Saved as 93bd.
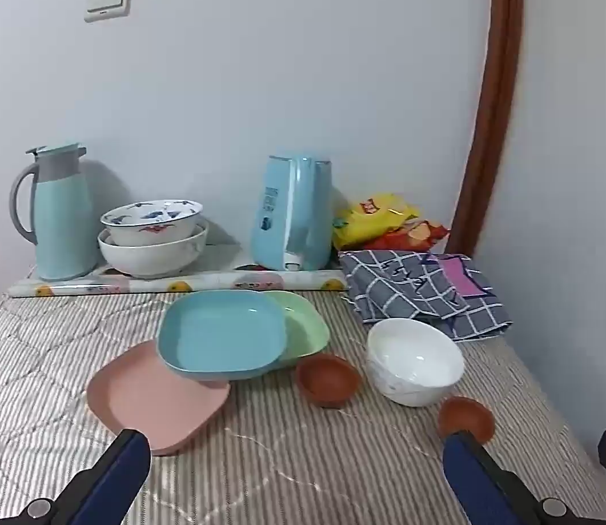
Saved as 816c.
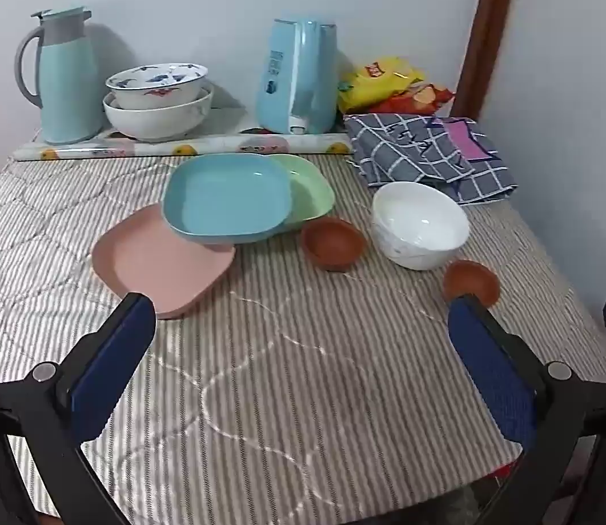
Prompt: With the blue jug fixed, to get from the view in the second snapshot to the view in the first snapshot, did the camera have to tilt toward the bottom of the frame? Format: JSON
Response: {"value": "no"}

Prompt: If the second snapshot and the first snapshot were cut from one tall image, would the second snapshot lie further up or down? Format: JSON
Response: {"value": "down"}

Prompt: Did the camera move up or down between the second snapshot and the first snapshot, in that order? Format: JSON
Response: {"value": "up"}

